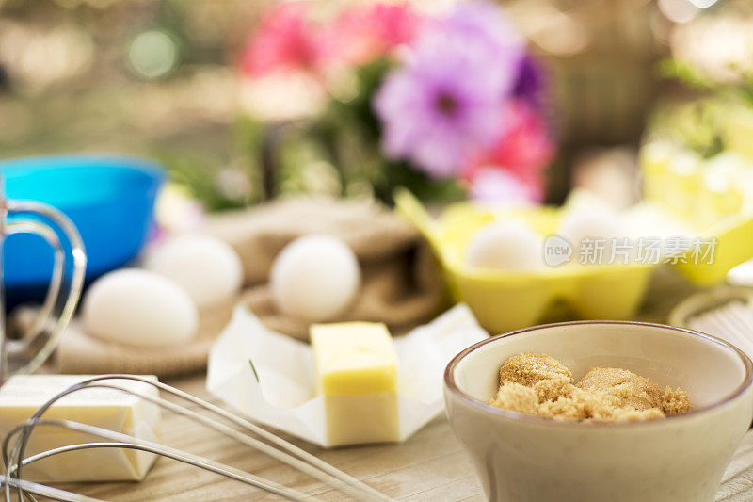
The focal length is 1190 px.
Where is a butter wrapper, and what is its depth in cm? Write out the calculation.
Location: (292, 380)
Endpoints: (207, 381), (488, 334)
Span in pixels = √((488 - 207)² + (381 - 334)²) = 285 px
Physical span ≈ 12.8 cm
Depth = focal length · physical span / span in pixels = 1190 · 12.8 / 285 = 53.4 cm
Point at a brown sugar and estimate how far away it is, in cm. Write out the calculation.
Location: (582, 396)
Endpoints: (501, 383), (689, 404)
Span in pixels = √((689 - 501)² + (404 - 383)²) = 189 px
Physical span ≈ 7.0 cm
Depth = focal length · physical span / span in pixels = 1190 · 7.0 / 189 = 44.1 cm
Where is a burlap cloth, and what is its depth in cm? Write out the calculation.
Location: (259, 247)
Endpoints: (56, 357), (423, 241)
Span in pixels = √((423 - 56)² + (357 - 241)²) = 385 px
Physical span ≈ 21.4 cm
Depth = focal length · physical span / span in pixels = 1190 · 21.4 / 385 = 66.1 cm
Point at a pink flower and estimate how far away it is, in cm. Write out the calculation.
Location: (518, 149)
Endpoints: (472, 190), (539, 115)
Span in pixels = √((539 - 472)² + (190 - 115)²) = 101 px
Physical span ≈ 6.8 cm
Depth = focal length · physical span / span in pixels = 1190 · 6.8 / 101 = 80.1 cm
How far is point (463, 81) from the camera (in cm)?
71.8
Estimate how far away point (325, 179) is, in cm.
83.8
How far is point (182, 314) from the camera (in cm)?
60.3
